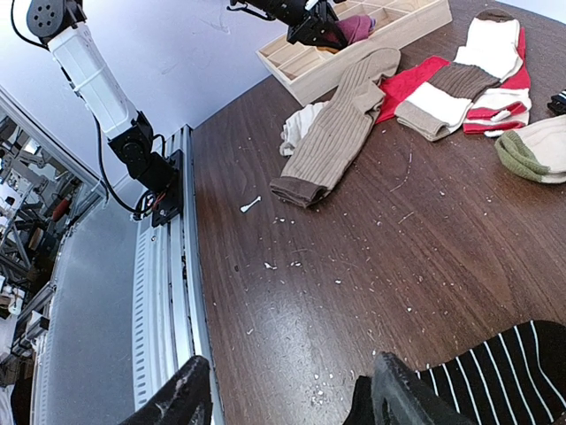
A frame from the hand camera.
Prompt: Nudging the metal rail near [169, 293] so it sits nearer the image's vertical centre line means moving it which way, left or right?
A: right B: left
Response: A

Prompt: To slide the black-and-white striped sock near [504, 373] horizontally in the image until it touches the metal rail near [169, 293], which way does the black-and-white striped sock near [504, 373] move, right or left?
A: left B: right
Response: A

